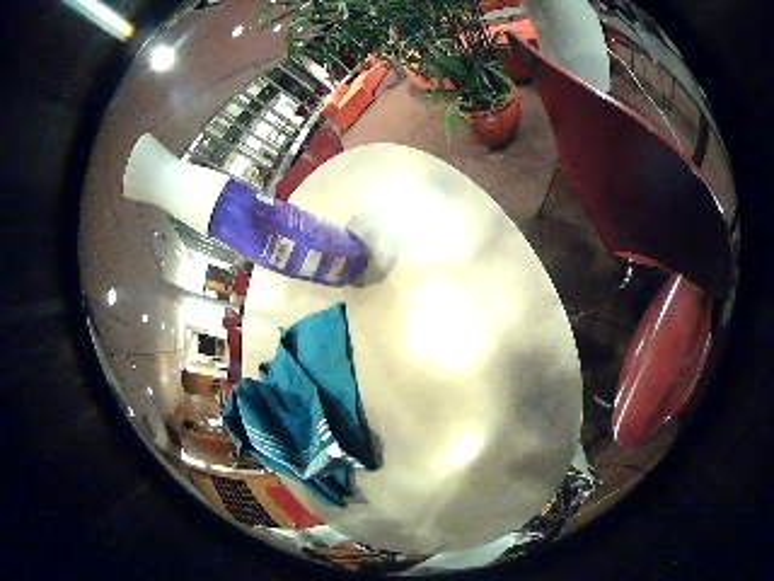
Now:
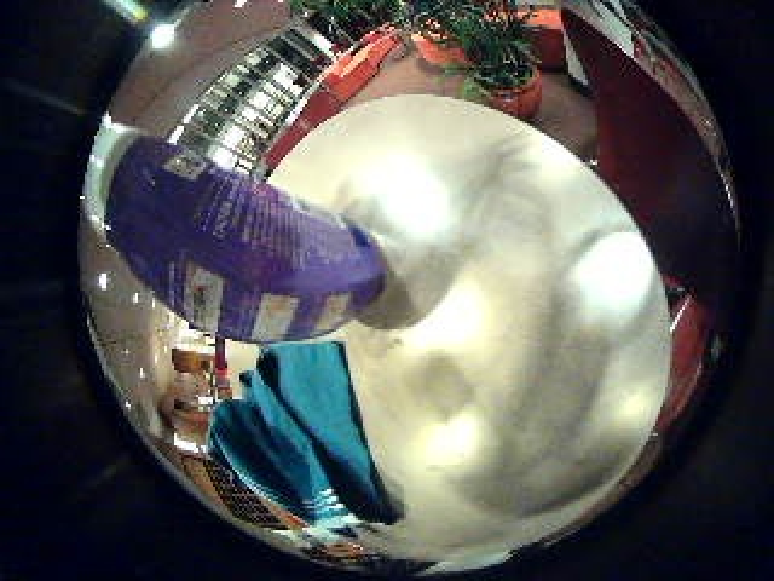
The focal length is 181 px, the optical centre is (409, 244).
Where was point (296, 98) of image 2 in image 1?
[298, 127]
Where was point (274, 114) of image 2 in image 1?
[278, 144]
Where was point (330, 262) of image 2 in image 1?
[336, 243]
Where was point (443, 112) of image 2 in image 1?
[402, 158]
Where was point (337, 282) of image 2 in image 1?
[340, 251]
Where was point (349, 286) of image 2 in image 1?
[347, 254]
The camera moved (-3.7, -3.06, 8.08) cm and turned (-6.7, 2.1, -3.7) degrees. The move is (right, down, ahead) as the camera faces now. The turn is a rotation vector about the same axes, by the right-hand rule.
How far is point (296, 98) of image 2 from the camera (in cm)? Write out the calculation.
Same point in image 1: (298, 127)
Lens distortion: too large to triangulate
Depth by eye: about 311.3 cm
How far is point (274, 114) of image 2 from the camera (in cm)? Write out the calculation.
Same point in image 1: (278, 144)
Lens distortion: too large to triangulate
Depth by eye: about 306.1 cm
